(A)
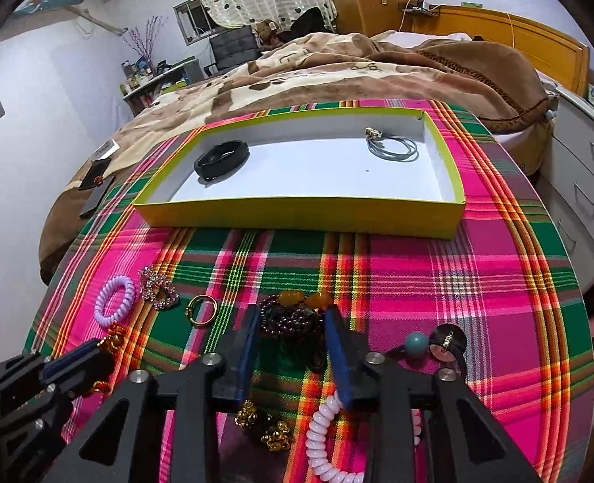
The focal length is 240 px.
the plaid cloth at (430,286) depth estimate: 13 centimetres
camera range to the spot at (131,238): 23 centimetres
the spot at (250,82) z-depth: 81 centimetres
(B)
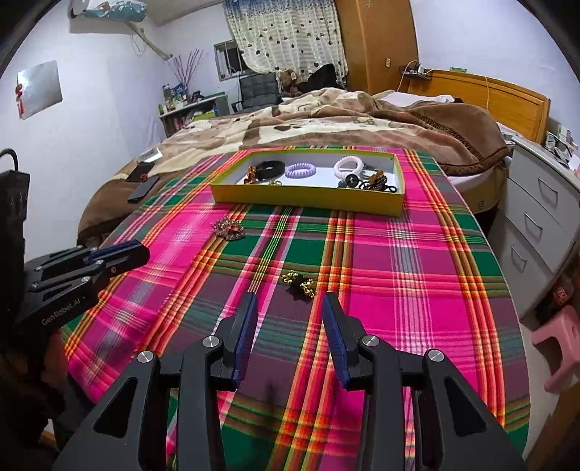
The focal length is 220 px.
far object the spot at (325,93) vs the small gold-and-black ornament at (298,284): the spot at (325,93)
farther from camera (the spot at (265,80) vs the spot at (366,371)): the spot at (265,80)
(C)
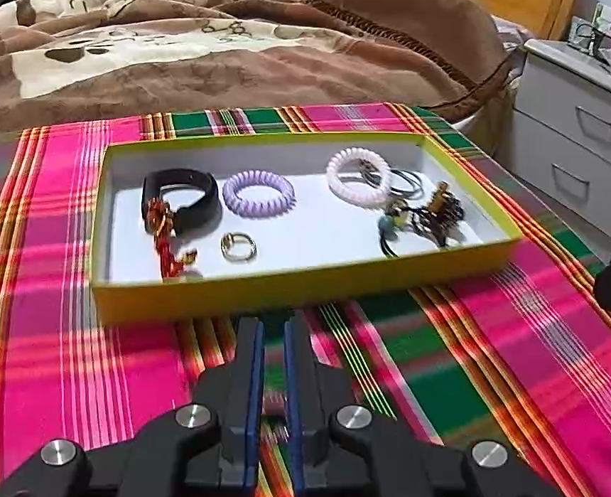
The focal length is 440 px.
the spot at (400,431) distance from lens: 8 centimetres
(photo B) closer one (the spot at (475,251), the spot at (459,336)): the spot at (459,336)
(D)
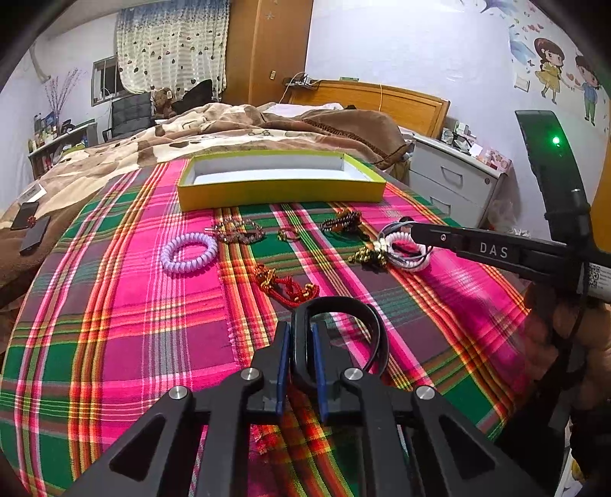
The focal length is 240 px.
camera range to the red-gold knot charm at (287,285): 17 centimetres
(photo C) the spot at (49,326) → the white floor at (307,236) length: 18 centimetres
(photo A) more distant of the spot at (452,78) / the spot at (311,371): the spot at (452,78)
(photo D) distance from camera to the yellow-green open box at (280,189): 28 centimetres
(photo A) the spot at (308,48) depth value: 100 centimetres
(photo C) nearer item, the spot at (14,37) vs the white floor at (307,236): the white floor at (307,236)
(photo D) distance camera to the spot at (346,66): 133 centimetres
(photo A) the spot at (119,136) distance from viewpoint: 75 centimetres
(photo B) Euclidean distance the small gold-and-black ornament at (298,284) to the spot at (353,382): 13 centimetres
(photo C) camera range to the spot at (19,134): 36 centimetres
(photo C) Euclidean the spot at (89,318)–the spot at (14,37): 87 centimetres
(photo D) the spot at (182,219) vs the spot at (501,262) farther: the spot at (182,219)
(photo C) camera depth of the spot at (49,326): 21 centimetres
